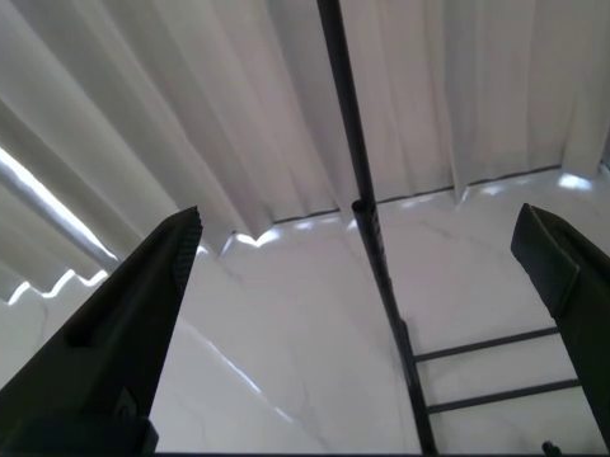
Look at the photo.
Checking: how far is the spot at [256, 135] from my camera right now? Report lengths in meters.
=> From the viewpoint of this photo, the spot at [256, 135] is 1.32 metres away.
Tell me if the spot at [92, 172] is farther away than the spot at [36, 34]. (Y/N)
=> Y
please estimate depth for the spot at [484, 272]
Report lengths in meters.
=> The z-distance from the camera to the spot at [484, 272] is 1.26 metres.
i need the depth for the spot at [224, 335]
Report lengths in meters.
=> The image puts the spot at [224, 335] at a depth of 1.38 metres.
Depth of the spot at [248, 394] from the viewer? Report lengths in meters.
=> From the lens, the spot at [248, 394] is about 1.23 metres away.
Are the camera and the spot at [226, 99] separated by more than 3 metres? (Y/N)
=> N
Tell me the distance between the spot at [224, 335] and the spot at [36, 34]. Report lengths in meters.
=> The 3D distance between the spot at [224, 335] and the spot at [36, 34] comes to 0.97 metres.
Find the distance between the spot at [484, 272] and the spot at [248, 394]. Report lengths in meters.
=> Straight-line distance, the spot at [484, 272] to the spot at [248, 394]: 0.81 metres.
